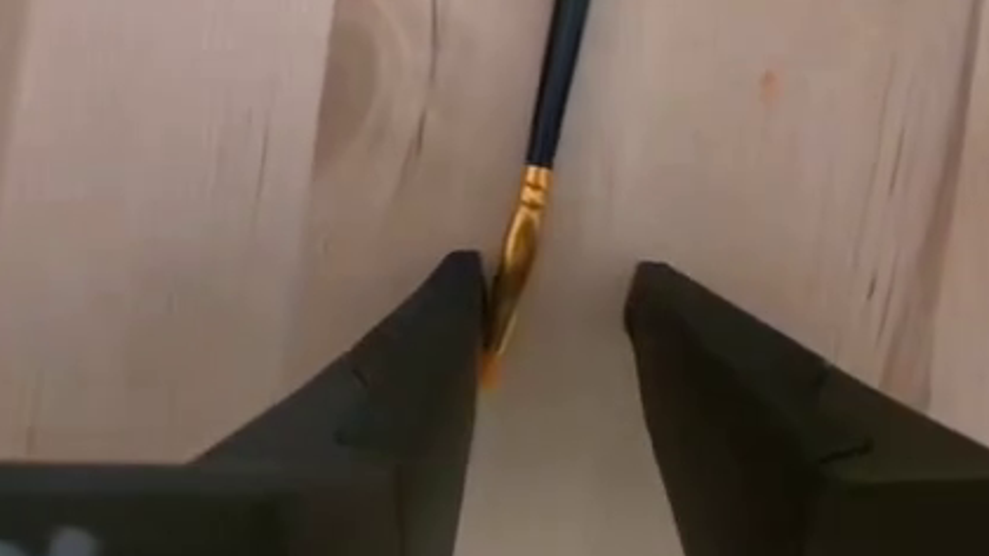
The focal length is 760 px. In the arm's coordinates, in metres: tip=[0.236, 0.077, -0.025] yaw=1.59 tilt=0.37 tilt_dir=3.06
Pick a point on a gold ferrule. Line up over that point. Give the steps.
Gold ferrule: pixel (521, 232)
Going straight down, the gripper lands at: (568, 342)
Gap right in the image: about -0.008 m
Gap up in the image: about 0.016 m
Image right, in the arm's axes = (cos(yaw), sin(yaw)) = (cos(1.59), sin(1.59)) = (-0.019, 1.000)
Image up, in the arm's axes = (-sin(yaw), cos(yaw)) = (-1.000, -0.019)
Move = gap right * image right + gap up * image up = -0.008 * (-0.019, 1.000) + 0.016 * (-1.000, -0.019) = (-0.016, -0.008) m
New position = tip + move = (0.236, 0.077) + (-0.016, -0.008) = (0.220, 0.069) m
Length of the move = sqrt((-0.016)^2 + (-0.008)^2) = 0.018 m
Lined up already (within 0.02 m)? 0.018 < 0.02, so yes
